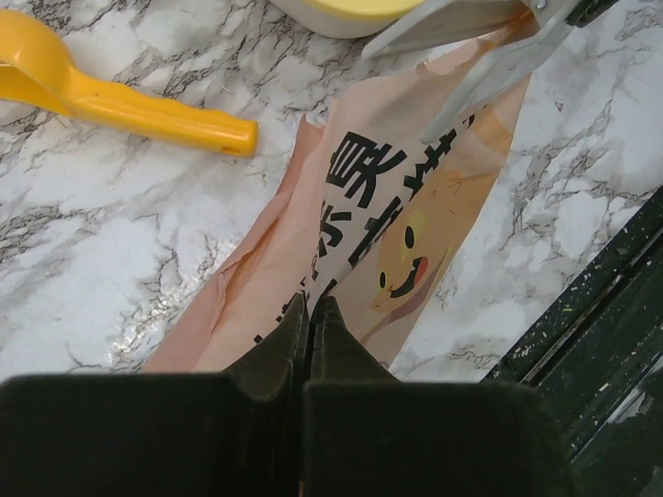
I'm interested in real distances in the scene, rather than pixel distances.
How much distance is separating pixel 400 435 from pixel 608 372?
373mm

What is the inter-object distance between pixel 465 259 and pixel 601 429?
0.176 metres

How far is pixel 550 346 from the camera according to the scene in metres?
0.326

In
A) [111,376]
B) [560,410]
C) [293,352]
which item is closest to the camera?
[111,376]

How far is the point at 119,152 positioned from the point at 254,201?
9.6 cm

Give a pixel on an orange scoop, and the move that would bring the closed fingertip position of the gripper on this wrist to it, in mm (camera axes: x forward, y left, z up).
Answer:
[124, 105], offset (95, 121, 109)

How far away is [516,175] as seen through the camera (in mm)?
316

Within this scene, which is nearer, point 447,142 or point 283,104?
point 447,142

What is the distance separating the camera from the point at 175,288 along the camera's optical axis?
0.905 ft

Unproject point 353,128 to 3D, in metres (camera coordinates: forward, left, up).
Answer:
(0.131, -0.006, 0.040)

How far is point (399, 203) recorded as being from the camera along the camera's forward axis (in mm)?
122

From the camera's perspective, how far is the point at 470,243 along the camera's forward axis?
0.308 meters

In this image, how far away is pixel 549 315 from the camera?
328 mm

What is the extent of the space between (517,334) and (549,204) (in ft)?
0.348

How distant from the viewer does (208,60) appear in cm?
28.4

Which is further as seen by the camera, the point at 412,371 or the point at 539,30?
the point at 412,371

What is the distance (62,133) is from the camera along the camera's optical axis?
268 mm

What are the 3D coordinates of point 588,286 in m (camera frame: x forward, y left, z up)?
(0.328, -0.208, -0.027)
